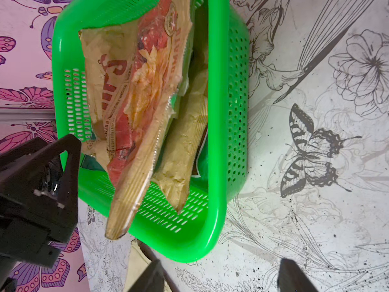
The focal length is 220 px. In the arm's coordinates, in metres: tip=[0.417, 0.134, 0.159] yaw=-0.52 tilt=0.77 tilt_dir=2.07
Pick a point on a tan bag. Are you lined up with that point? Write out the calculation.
Tan bag: pixel (186, 134)
Spot straight below the gripper: (321, 194)
Error right in the picture ≈ -0.126 m
Error up in the picture ≈ 0.052 m
Picture right, in the arm's axes = (cos(yaw), sin(yaw)) = (cos(-0.52), sin(-0.52)) = (0.868, -0.497)
Picture up, in the arm's axes = (-sin(yaw), cos(yaw)) = (0.497, 0.868)
Move = error right × picture right + error up × picture up = -0.126 × (0.868, -0.497) + 0.052 × (0.497, 0.868) = (-0.084, 0.108) m
New position = tip + move = (0.417, 0.134) + (-0.084, 0.108) = (0.333, 0.242) m
Length of the move = √((-0.084)² + 0.108²) = 0.137 m
Lined up (within 0.02 m)? 0.137 ≥ 0.02, so no
